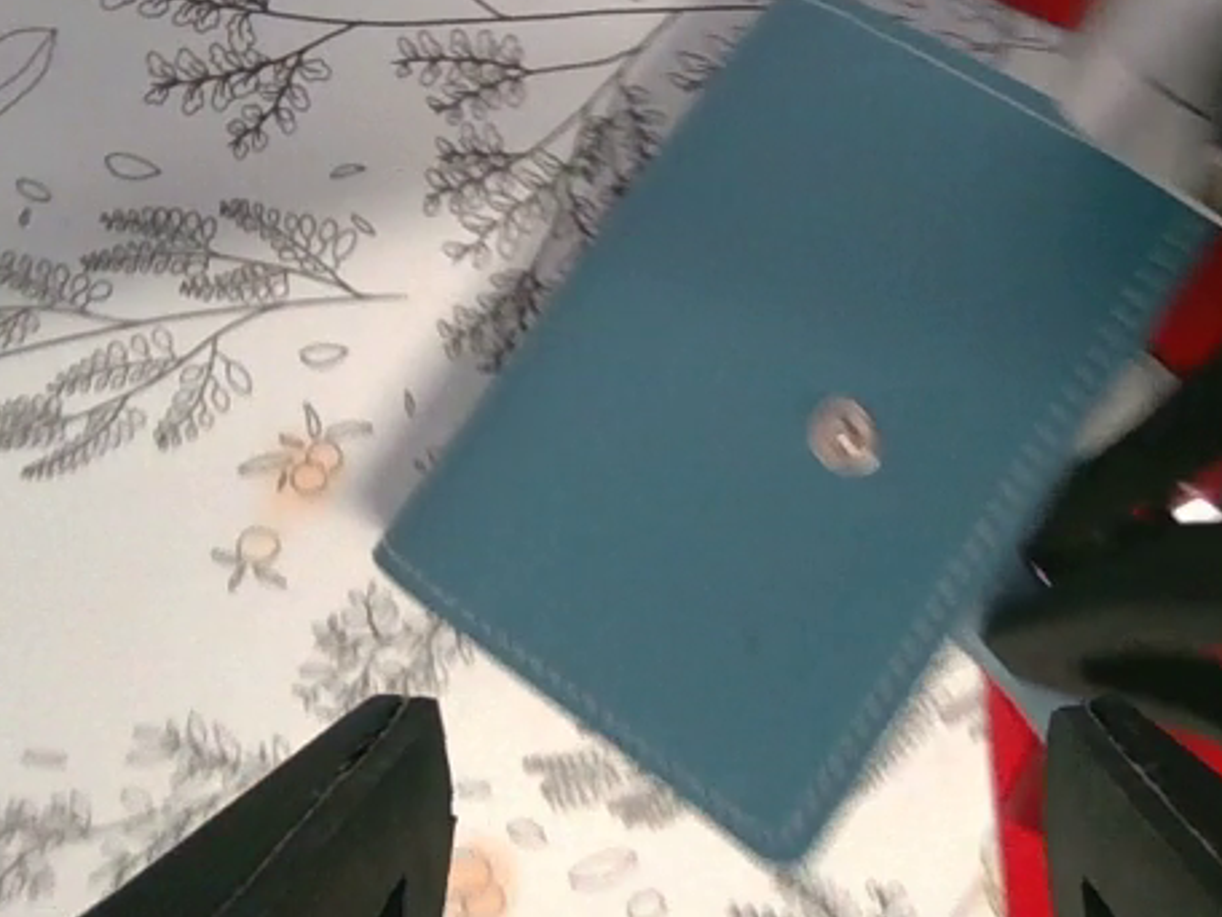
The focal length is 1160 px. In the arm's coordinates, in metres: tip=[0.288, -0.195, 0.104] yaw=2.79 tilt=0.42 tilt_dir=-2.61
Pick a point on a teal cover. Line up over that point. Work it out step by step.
Teal cover: at (880, 248)
Going straight down, the gripper lands at: (628, 551)
Error right in the image: about 0.035 m
Error up in the image: about 0.039 m
Image right, in the arm's axes = (cos(yaw), sin(yaw)) = (cos(2.79), sin(2.79)) = (-0.939, 0.344)
Image up, in the arm's axes = (-sin(yaw), cos(yaw)) = (-0.344, -0.939)
Move = error right * image right + error up * image up = 0.035 * (-0.939, 0.344) + 0.039 * (-0.344, -0.939) = (-0.046, -0.025) m
Goal = tip + move = (0.288, -0.195) + (-0.046, -0.025) = (0.242, -0.220) m
Length of the move = sqrt((-0.046)^2 + (-0.025)^2) = 0.052 m
Lined up before the move (within 0.02 m)? 0.052 >= 0.02, so no
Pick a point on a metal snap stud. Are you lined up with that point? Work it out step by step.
Metal snap stud: at (840, 435)
Going straight down, the gripper lands at: (628, 551)
Error right in the image: about 0.027 m
Error up in the image: about 0.015 m
Image right, in the arm's axes = (cos(yaw), sin(yaw)) = (cos(2.79), sin(2.79)) = (-0.939, 0.344)
Image up, in the arm's axes = (-sin(yaw), cos(yaw)) = (-0.344, -0.939)
Move = error right * image right + error up * image up = 0.027 * (-0.939, 0.344) + 0.015 * (-0.344, -0.939) = (-0.031, -0.005) m
Goal = tip + move = (0.288, -0.195) + (-0.031, -0.005) = (0.257, -0.200) m
Length of the move = sqrt((-0.031)^2 + (-0.005)^2) = 0.031 m
Lined up (within 0.02 m)? 0.031 >= 0.02, so no
